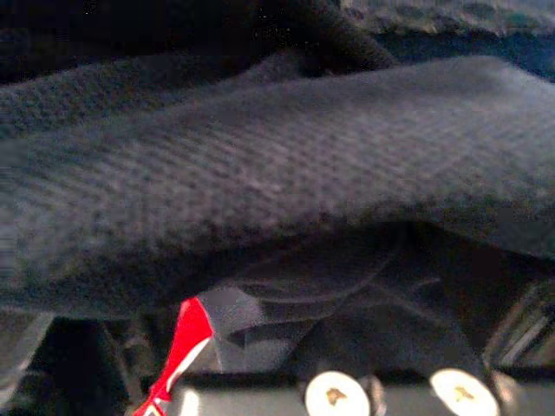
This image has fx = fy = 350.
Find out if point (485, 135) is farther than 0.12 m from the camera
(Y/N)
N.
